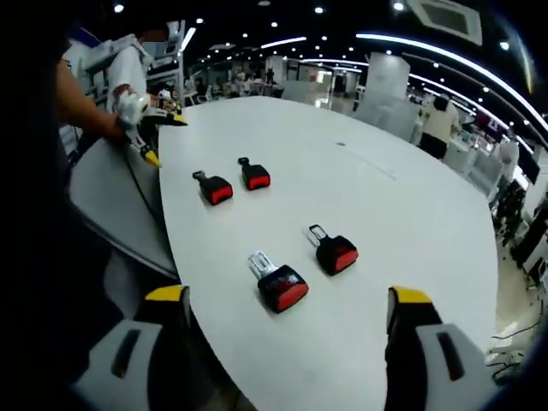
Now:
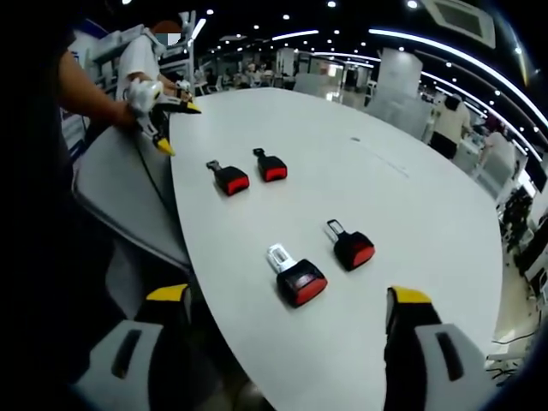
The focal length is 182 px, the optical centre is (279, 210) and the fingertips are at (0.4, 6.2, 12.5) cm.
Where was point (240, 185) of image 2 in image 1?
[223, 194]
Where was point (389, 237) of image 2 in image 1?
[374, 240]
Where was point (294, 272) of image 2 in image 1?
[275, 278]
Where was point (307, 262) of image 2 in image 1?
[288, 268]
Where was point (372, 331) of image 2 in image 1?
[360, 335]
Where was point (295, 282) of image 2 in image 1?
[276, 287]
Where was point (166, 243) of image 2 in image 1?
[155, 252]
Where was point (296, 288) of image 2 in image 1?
[277, 293]
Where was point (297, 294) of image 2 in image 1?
[278, 300]
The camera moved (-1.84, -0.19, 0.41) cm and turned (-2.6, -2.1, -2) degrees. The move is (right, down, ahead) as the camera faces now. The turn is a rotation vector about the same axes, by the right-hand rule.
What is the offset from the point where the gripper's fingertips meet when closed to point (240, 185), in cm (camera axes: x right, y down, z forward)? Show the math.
Same point in image 1: (223, 194)
Lens distortion: small
Corrected for the turn = (223, 194) rotated by (2.6, 2.1, 2) degrees = (231, 184)
Shift in x = 231 − 240 = -9 px, too small to triangulate
Depth ≈ 33.8 cm
Right of the camera ≈ -7.5 cm
Down from the camera ≈ -4.7 cm
From the fingertips = (right, down, depth) − fingertips = (-7.5, -4.7, 33.8) − (0.4, 6.2, 12.5) = (-7.9, -10.9, 21.3) cm
Between the fingers? no
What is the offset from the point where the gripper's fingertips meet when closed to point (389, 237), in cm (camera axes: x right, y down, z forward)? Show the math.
Same point in image 1: (374, 240)
Lens distortion: too large to triangulate
Depth ≈ 28.4 cm
Right of the camera ≈ 19.9 cm
Down from the camera ≈ 5.0 cm
From the fingertips = (right, down, depth) − fingertips = (19.9, 5.0, 28.4) − (0.4, 6.2, 12.5) = (19.5, -1.2, 15.9) cm
Between the fingers? no
